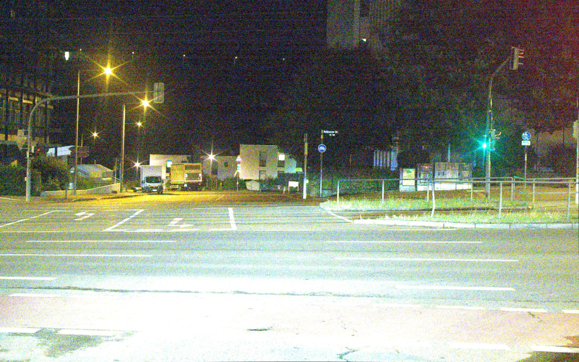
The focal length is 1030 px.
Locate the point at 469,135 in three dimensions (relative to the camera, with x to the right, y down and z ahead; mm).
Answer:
(9083, -2078, 51455)

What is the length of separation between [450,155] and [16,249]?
47.3 m

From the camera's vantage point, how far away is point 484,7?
5180 centimetres

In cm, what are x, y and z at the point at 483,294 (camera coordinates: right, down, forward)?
(245, 146, 1292)

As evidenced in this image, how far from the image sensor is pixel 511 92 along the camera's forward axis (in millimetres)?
56763

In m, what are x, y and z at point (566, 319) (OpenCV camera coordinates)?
(3.00, 1.51, 11.08)

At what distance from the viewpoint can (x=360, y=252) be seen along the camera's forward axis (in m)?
18.4

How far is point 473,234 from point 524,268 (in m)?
5.98

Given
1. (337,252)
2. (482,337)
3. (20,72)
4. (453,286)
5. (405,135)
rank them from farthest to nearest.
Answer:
(20,72) → (405,135) → (337,252) → (453,286) → (482,337)

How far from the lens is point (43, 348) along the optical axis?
859 cm

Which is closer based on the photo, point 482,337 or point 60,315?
point 482,337

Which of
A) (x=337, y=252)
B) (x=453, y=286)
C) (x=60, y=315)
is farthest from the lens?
(x=337, y=252)

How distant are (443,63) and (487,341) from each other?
143 feet

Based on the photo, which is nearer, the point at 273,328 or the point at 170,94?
the point at 273,328

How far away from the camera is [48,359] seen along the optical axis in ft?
27.2

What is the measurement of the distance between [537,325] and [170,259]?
7476mm

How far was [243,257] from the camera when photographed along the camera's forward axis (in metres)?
17.3

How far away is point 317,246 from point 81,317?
939cm

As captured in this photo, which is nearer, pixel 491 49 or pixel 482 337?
pixel 482 337

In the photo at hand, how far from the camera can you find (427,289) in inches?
525

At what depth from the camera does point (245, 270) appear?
15389 mm

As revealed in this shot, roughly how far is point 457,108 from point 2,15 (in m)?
29.2

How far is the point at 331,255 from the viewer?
17725mm
